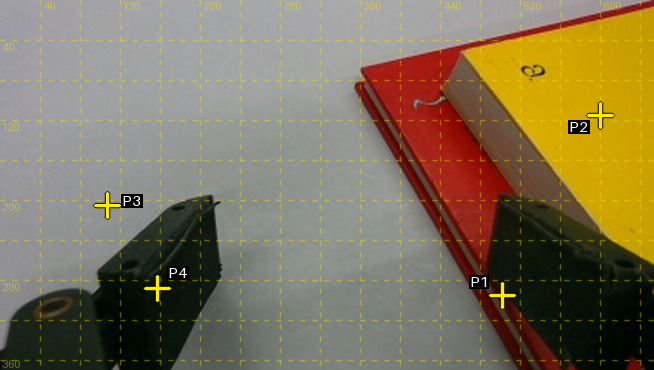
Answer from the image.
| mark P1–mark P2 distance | 6.5 cm. |
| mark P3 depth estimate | 11.6 cm. |
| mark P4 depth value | 6.2 cm. |
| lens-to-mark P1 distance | 10.2 cm. |
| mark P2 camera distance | 11.2 cm. |
